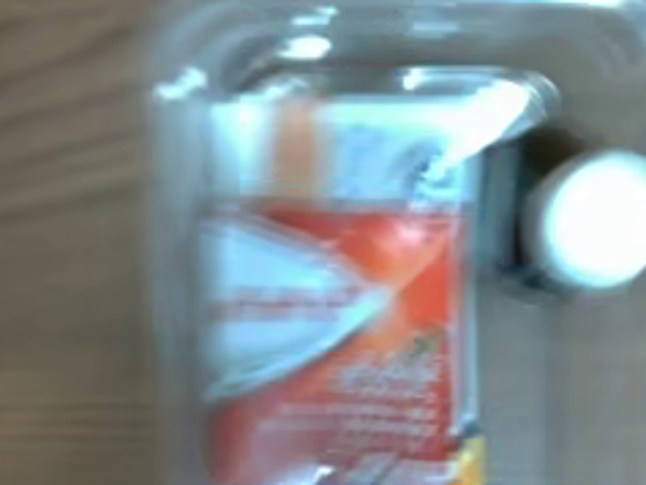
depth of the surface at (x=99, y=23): 0.320 m
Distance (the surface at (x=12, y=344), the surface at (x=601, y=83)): 0.232 m
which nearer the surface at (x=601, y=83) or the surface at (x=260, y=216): the surface at (x=260, y=216)
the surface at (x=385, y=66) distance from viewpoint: 0.315 m
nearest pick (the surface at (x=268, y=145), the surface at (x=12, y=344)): the surface at (x=268, y=145)
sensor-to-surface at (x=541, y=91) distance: 0.312 m
